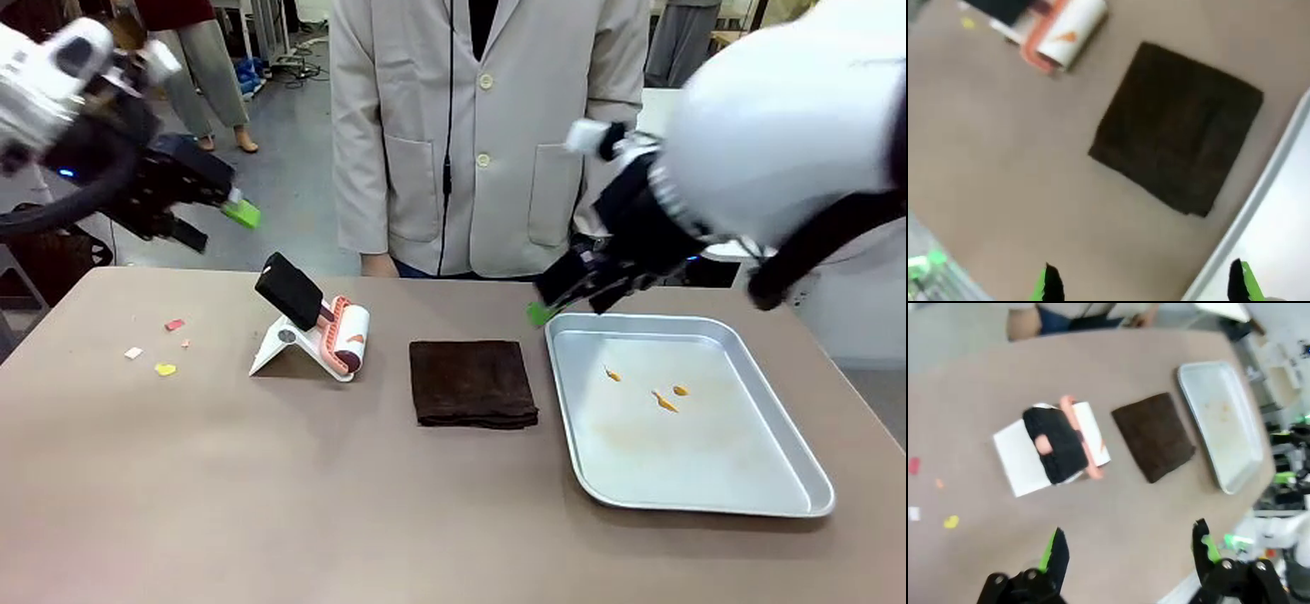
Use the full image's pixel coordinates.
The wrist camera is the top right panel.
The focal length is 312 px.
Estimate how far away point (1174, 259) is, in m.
0.342
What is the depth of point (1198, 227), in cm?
33.9
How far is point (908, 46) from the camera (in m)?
0.527
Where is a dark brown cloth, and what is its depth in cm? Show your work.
Position in the image: (1177, 126)
Endpoints: (1113, 98), (1235, 158)
Size in the image = √((1235 − 1113)² + (158 − 98)²) = 136 px
Physical size ≈ 16.0 cm
Depth = focal length × physical size ÷ size in the image = 312 × 16.0 ÷ 136 = 36.7 cm
